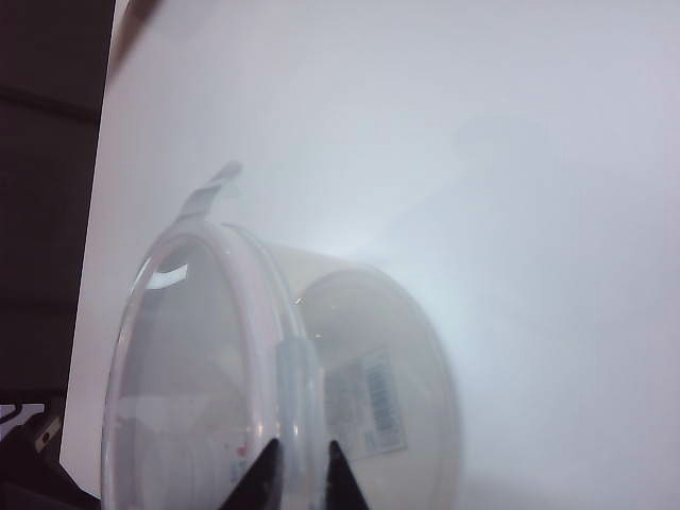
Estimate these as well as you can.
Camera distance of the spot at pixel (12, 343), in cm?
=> Roughly 236.9 cm
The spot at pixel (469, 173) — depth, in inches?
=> Roughly 7.3 in
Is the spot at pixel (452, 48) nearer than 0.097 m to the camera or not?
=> No
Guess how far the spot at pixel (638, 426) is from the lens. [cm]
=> Roughly 13.0 cm
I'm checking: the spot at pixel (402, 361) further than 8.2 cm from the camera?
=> Yes
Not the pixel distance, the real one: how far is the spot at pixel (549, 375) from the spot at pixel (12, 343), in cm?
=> Roughly 282.2 cm
